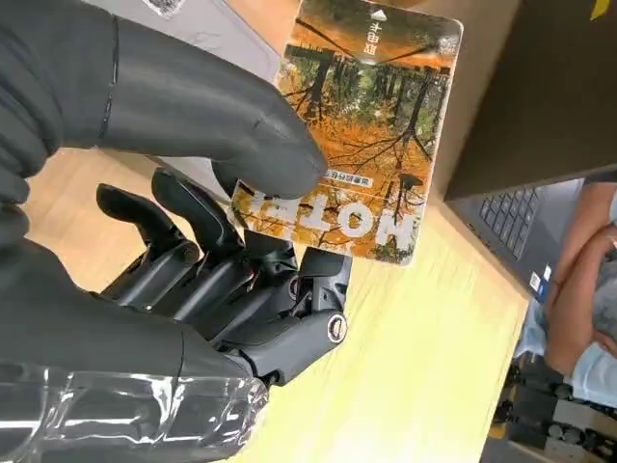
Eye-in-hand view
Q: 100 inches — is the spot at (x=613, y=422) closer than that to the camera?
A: yes
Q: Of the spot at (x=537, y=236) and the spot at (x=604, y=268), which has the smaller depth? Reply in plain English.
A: The nearer to the camera, of the spot at (x=537, y=236) and the spot at (x=604, y=268), is the spot at (x=537, y=236).
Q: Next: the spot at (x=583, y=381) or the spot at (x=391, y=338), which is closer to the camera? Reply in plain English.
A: Between the spot at (x=583, y=381) and the spot at (x=391, y=338), the one more in the foreground is the spot at (x=391, y=338).
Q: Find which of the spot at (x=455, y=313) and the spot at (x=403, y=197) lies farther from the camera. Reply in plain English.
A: Between the spot at (x=455, y=313) and the spot at (x=403, y=197), the more distant from the lens is the spot at (x=455, y=313).
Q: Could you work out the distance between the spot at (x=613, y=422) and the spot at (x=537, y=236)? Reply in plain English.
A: The real-world distance between the spot at (x=613, y=422) and the spot at (x=537, y=236) is approximately 67.4 inches.
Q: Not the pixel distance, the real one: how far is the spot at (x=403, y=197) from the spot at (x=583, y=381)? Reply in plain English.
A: The actual distance between the spot at (x=403, y=197) and the spot at (x=583, y=381) is close to 35.6 inches.
